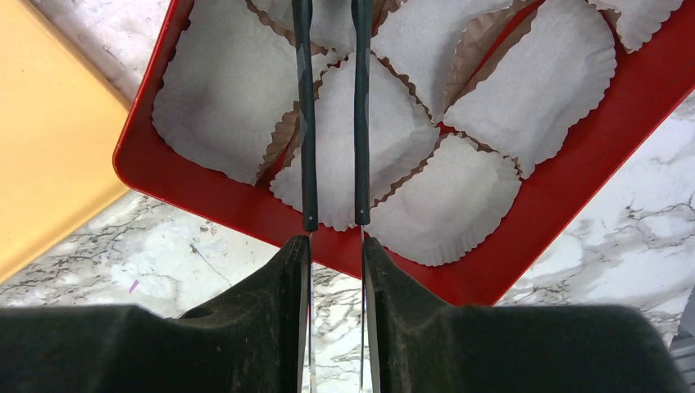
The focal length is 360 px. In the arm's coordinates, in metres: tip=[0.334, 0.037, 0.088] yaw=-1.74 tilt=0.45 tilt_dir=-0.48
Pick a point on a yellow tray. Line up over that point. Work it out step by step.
Yellow tray: pixel (64, 112)
Going straight down, the gripper lands at: (324, 181)
Error right in the picture: about -0.127 m
Error up in the picture: about 0.047 m
Picture right, in the arm's axes = (cos(yaw), sin(yaw)) = (cos(-1.74), sin(-1.74)) = (-0.168, -0.986)
Picture up, in the arm's axes = (-sin(yaw), cos(yaw)) = (0.986, -0.168)
Move = error right * picture right + error up * picture up = -0.127 * (-0.168, -0.986) + 0.047 * (0.986, -0.168) = (0.068, 0.117) m
New position = tip + move = (0.334, 0.037) + (0.068, 0.117) = (0.402, 0.154) m
Distance to move = sqrt(0.068^2 + 0.117^2) = 0.135 m
Lined up to begin with (within 0.02 m)? 0.135 >= 0.02, so no
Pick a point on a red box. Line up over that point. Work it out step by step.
Red box: pixel (652, 83)
Going straight down, the gripper lands at: (324, 181)
Error right in the picture: about 0.158 m
Error up in the picture: about 0.056 m
Picture right, in the arm's axes = (cos(yaw), sin(yaw)) = (cos(-1.74), sin(-1.74)) = (-0.168, -0.986)
Picture up, in the arm's axes = (-sin(yaw), cos(yaw)) = (0.986, -0.168)
Move = error right * picture right + error up * picture up = 0.158 * (-0.168, -0.986) + 0.056 * (0.986, -0.168) = (0.029, -0.165) m
New position = tip + move = (0.334, 0.037) + (0.029, -0.165) = (0.363, -0.128) m
Distance to move = sqrt(0.029^2 + (-0.165)^2) = 0.168 m
Lined up to begin with (within 0.02 m)? 0.168 >= 0.02, so no
